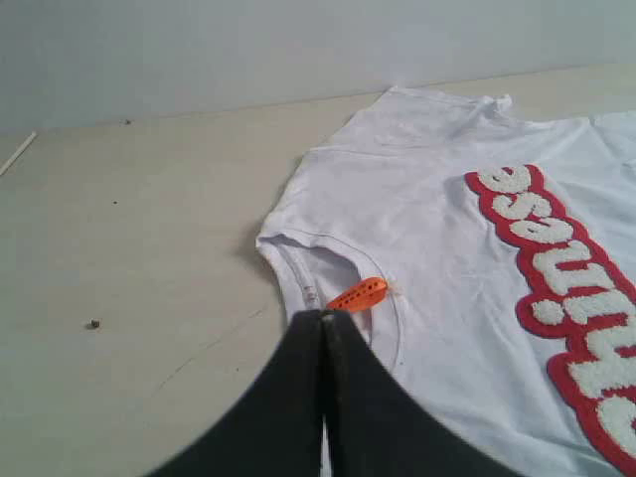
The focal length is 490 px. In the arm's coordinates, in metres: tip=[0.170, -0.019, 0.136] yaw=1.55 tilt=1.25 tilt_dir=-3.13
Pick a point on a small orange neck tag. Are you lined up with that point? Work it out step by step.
Small orange neck tag: at (368, 293)
Going straight down, the gripper lands: below the image
Gap right in the image: about 0.022 m
Gap up in the image: about 0.163 m
Image right, in the arm's axes = (cos(yaw), sin(yaw)) = (cos(1.55), sin(1.55)) = (0.021, 1.000)
Image up, in the arm's axes = (-sin(yaw), cos(yaw)) = (-1.000, 0.021)
Move = gap right * image right + gap up * image up = 0.022 * (0.021, 1.000) + 0.163 * (-1.000, 0.021) = (-0.163, 0.025) m
New position = tip + move = (0.170, -0.019) + (-0.163, 0.025) = (0.007, 0.006) m
Length of the move = sqrt((-0.163)^2 + 0.025^2) = 0.165 m
Lined up (within 0.02 m)? 0.165 >= 0.02, so no
